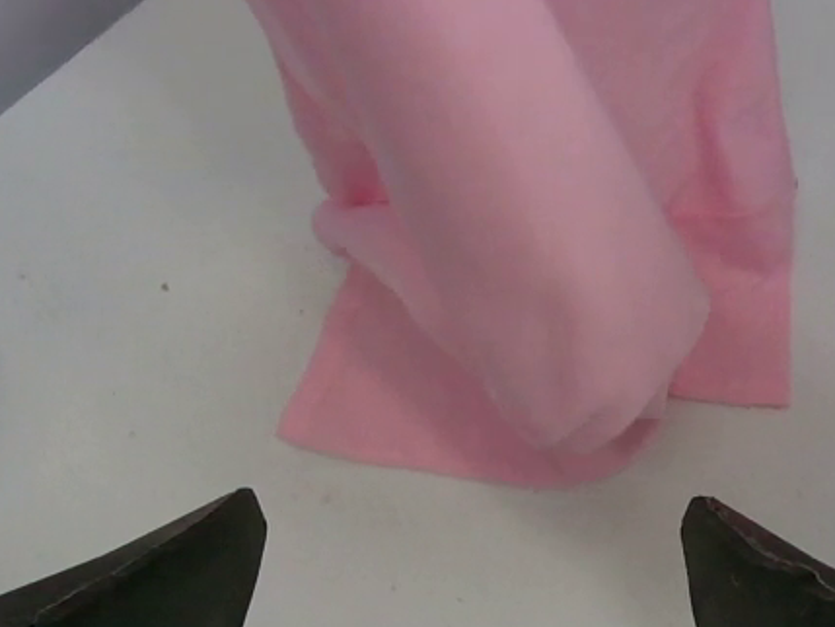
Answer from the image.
Q: Estimate how much forward motion is left before the fingertips come level with the pink cloth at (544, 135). Report lengths in centimetres.
A: About 13.1 centimeters.
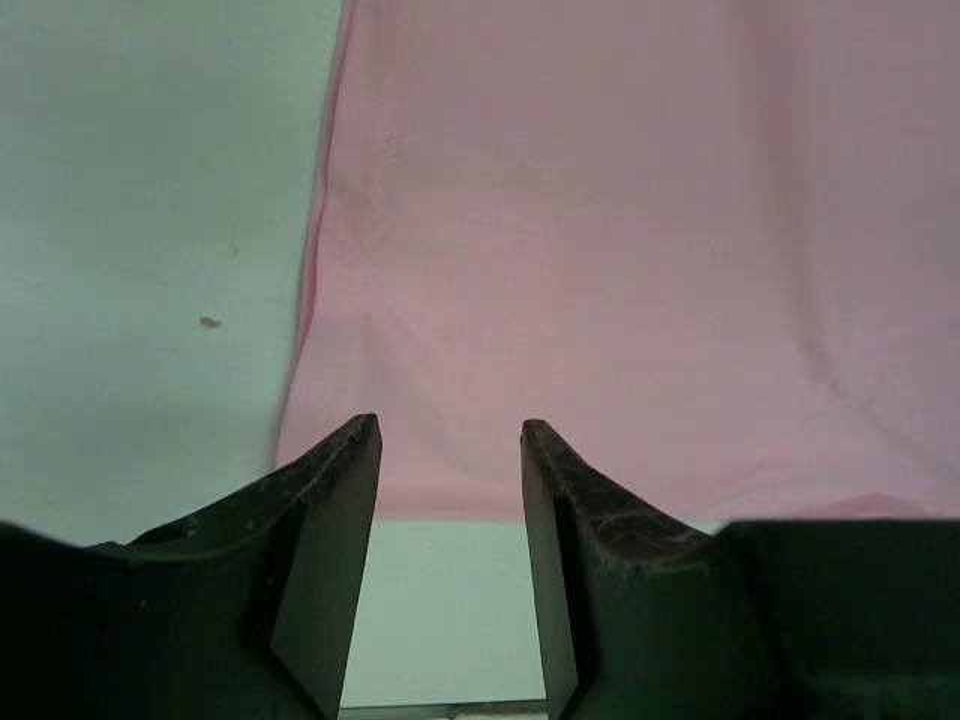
Q: Estimate how much forward motion is left before the fingertips come level with the pink cloth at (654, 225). Report lengths in centimetres.
A: About 12.5 centimeters.
